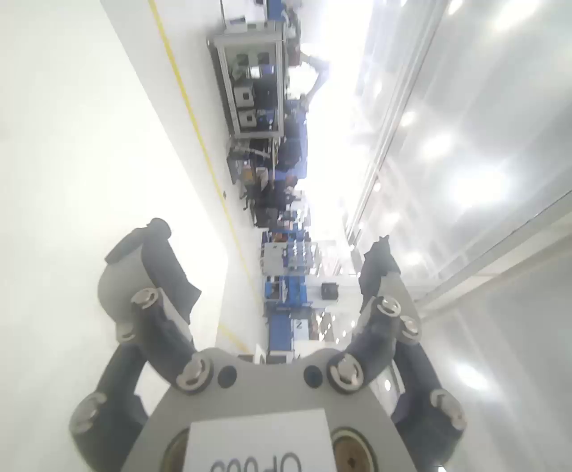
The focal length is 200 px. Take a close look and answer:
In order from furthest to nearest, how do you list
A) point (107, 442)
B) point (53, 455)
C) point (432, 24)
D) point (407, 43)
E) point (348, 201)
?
point (348, 201), point (407, 43), point (432, 24), point (53, 455), point (107, 442)

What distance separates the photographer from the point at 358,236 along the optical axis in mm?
5921

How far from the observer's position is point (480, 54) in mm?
2766

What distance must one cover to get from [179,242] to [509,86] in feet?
13.65

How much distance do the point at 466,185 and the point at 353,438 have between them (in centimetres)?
425.6

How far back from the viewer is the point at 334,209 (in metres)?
5.75

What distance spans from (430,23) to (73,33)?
5097mm

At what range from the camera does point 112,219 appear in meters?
0.33

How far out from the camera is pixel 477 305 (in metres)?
3.23

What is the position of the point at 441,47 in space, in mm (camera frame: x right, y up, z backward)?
(2718, 3046, -3250)

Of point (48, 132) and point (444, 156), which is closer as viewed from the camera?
point (48, 132)

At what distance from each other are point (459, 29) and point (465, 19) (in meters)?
0.11

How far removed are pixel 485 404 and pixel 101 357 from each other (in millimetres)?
5109

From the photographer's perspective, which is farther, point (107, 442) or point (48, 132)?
point (48, 132)

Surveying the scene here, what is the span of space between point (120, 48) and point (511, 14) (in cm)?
451.9

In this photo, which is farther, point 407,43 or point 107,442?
point 407,43

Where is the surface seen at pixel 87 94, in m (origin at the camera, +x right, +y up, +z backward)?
(-0.280, 0.209, -0.297)

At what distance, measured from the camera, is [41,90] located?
0.24 metres

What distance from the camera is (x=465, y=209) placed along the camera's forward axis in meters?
3.10

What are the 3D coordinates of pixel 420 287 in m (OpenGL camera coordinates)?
(2.900, -1.054, -3.982)

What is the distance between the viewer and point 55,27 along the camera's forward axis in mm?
258

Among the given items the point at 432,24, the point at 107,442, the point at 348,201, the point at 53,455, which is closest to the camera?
the point at 107,442

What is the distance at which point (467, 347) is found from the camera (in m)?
3.37
